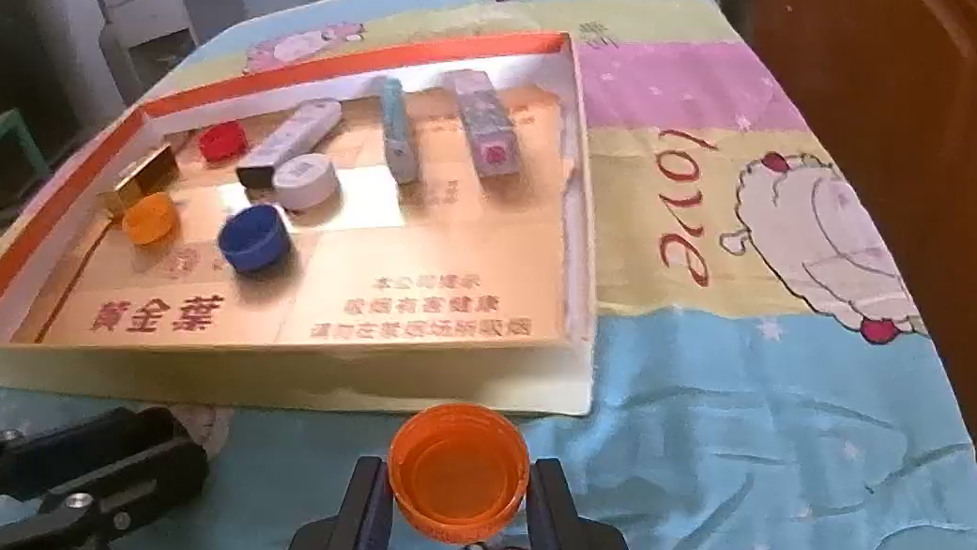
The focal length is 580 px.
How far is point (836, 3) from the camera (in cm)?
55.3
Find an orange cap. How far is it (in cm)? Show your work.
Position in the image: (461, 463)
Edges: (458, 404), (458, 543)
Apparent span = 543 - 404 = 139 px
Actual span ≈ 3.1 cm
Distance = focal length * actual span / apparent span = 580 * 3.1 / 139 = 12.9 cm
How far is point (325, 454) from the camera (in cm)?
17.0
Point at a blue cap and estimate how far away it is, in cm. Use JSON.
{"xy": [251, 238], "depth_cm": 24.0}
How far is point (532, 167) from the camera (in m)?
0.253
